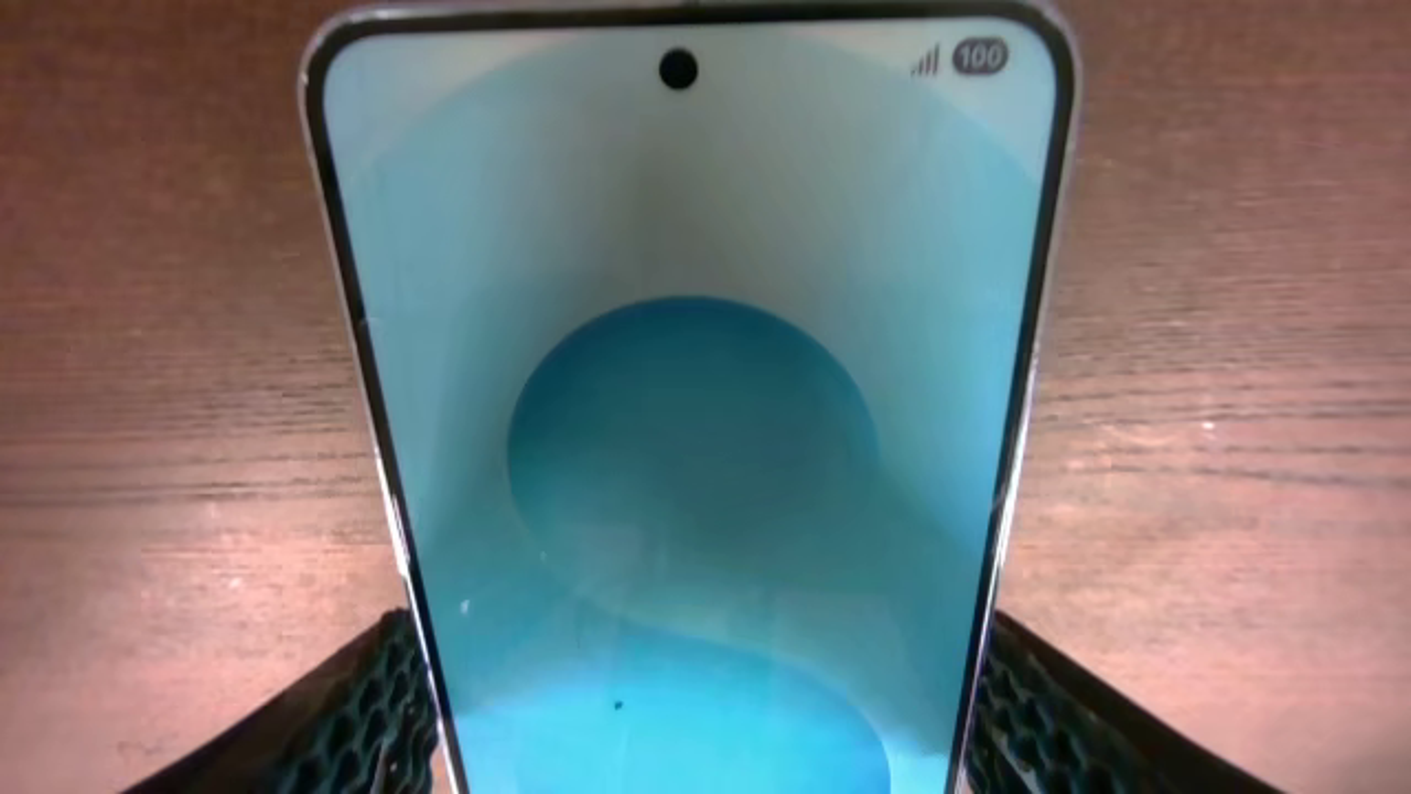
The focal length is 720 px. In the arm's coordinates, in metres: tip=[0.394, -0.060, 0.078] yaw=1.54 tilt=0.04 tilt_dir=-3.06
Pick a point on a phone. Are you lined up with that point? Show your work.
Phone: pixel (693, 210)
Where the gripper would land: (700, 651)
Gap right in the picture ≈ -0.001 m
Gap up in the picture ≈ 0.057 m
Picture right, in the arm's axes = (cos(yaw), sin(yaw)) = (cos(1.54), sin(1.54)) = (0.031, 1.000)
Picture up, in the arm's axes = (-sin(yaw), cos(yaw)) = (-1.000, 0.031)
Move = gap right · picture right + gap up · picture up = -0.001 · (0.031, 1.000) + 0.057 · (-1.000, 0.031) = (-0.057, 0.001) m
Target = tip + move = (0.394, -0.060) + (-0.057, 0.001) = (0.337, -0.059) m
Length of the move = √((-0.057)² + 0.001²) = 0.057 m
Lined up (within 0.02 m)? 0.057 ≥ 0.02, so no
